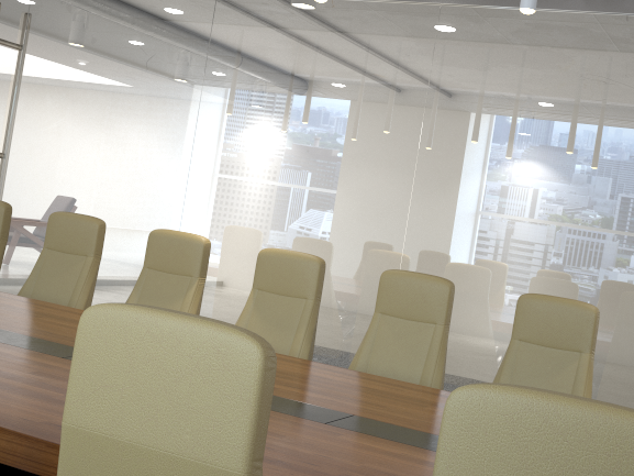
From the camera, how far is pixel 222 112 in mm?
8061

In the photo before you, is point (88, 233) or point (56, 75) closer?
point (88, 233)

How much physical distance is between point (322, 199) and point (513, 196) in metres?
1.53

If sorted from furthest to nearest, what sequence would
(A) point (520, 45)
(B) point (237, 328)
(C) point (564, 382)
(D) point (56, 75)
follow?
(D) point (56, 75)
(A) point (520, 45)
(C) point (564, 382)
(B) point (237, 328)

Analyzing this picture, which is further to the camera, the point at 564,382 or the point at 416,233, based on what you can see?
the point at 416,233

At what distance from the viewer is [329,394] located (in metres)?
4.14

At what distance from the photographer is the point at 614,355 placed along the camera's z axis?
6565mm

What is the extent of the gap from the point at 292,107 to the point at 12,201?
2.93m

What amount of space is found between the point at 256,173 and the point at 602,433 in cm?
649

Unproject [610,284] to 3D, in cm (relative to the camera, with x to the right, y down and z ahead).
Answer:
(201, 32, 660)

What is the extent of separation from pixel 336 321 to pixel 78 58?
342 centimetres

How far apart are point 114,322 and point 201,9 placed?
6.62 meters

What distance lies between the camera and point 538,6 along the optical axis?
688 centimetres

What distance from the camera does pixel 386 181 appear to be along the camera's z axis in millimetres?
7379

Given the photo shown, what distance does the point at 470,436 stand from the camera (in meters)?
1.61

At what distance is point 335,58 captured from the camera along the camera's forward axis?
7.62 m

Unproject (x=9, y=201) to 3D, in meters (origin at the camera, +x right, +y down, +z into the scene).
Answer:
(-2.79, -0.33, 9.03)

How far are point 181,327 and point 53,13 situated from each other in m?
7.67

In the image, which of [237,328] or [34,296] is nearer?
[237,328]

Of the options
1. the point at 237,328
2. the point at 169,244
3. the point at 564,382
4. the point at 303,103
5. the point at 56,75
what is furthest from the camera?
the point at 56,75

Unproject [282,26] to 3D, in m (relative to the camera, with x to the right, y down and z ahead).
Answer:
(-0.27, -1.70, 7.84)

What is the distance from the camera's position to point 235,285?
26.0 feet

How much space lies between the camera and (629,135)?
6583 millimetres
